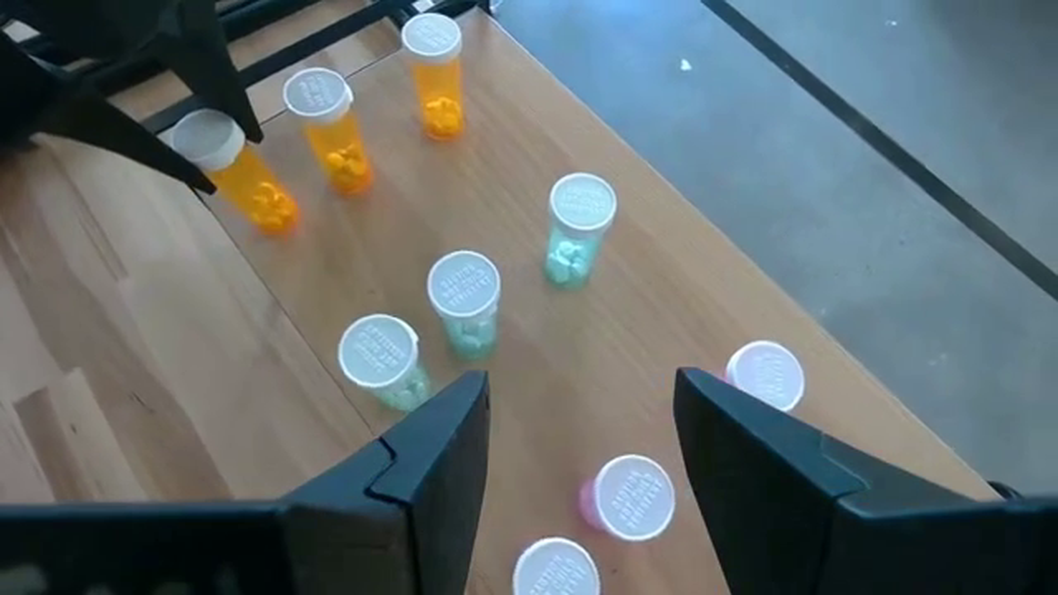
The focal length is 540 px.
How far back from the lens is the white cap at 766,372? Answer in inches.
7.5 inches.
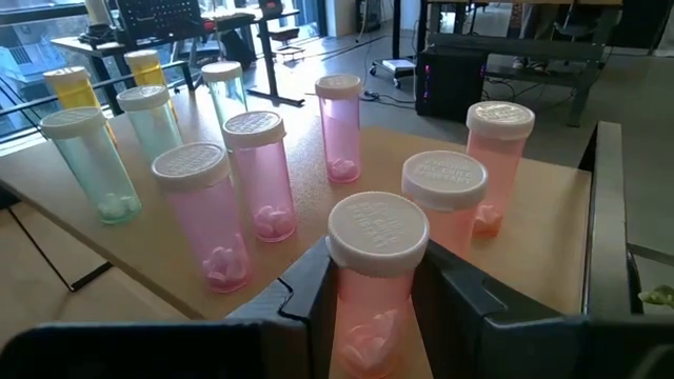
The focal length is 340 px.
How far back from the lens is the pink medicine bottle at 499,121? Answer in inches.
5.3 inches.
